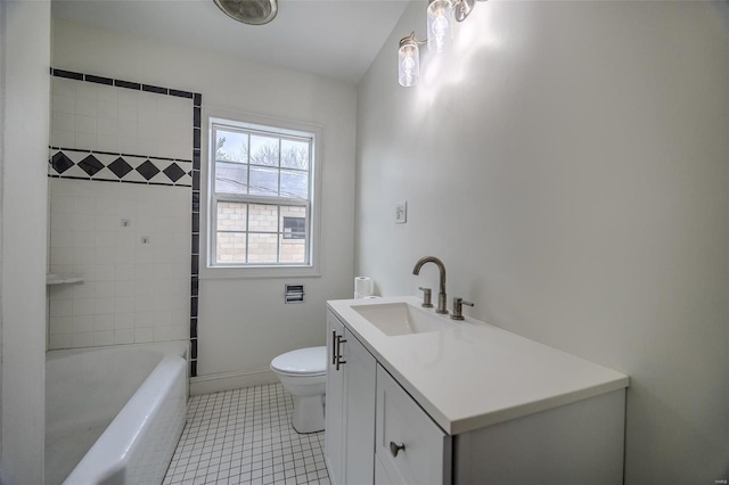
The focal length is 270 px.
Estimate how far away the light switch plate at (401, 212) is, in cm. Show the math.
Endpoints: (402, 201), (402, 224)
Physical size ≈ 13.5 cm
Size in pixels = 224 − 201 = 23 px
Distance from the camera = focal length × physical size ÷ size in pixels = 270 × 13.5 ÷ 23 = 158.5 cm
